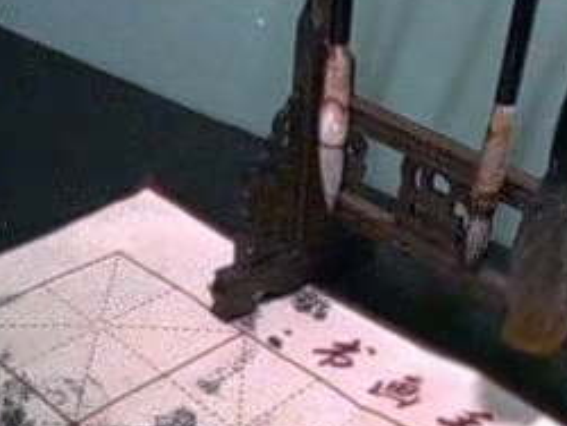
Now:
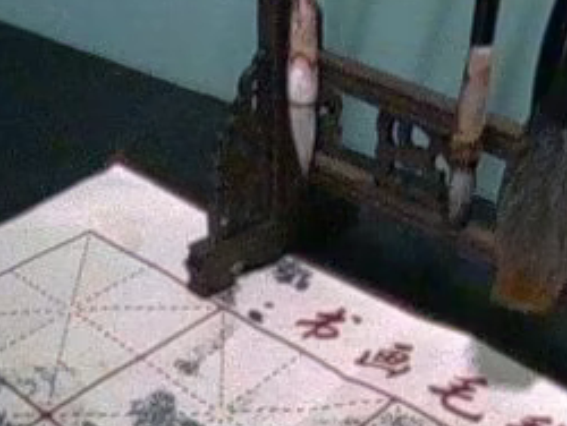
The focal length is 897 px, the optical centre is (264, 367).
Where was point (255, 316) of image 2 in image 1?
[274, 342]
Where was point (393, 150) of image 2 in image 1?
[415, 194]
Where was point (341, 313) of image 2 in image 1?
[356, 344]
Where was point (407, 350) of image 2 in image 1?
[417, 382]
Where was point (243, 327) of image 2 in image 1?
[263, 352]
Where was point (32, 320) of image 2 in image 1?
[62, 334]
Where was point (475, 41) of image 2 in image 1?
[499, 100]
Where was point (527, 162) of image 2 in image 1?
[542, 215]
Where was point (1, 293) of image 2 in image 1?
[33, 306]
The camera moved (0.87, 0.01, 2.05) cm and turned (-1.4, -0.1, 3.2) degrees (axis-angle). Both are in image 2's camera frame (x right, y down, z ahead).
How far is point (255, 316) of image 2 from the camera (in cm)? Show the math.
Match in image 1: (274, 342)
Lens distortion: small
Corrected for the turn = (274, 342) rotated by (1.4, 0.1, -3.2) degrees = (274, 319)
Parallax in x = 274 - 255 = 19 px
Pixels from centre = 274 - 264 = 10 px
Depth = (focal length * move right - pixels from centre * move ahead) / parallax = (897 * 0.87 - 10 * 2.05) / 19 = (780.39 - 20.5) / 19 = 759.89 / 19 = 40.0 cm
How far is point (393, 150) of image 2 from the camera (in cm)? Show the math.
Match in image 1: (415, 194)
Lens distortion: small
Corrected for the turn = (415, 194) rotated by (1.4, 0.1, -3.2) degrees = (407, 163)
Parallax in x = 407 - 393 = 14 px
Pixels from centre = 407 - 264 = 143 px
Depth = (focal length * move right - pixels from centre * move ahead) / parallax = (897 * 0.87 - 143 * 2.05) / 14 = (780.39 - 293.15) / 14 = 487.24 / 14 = 34.8 cm
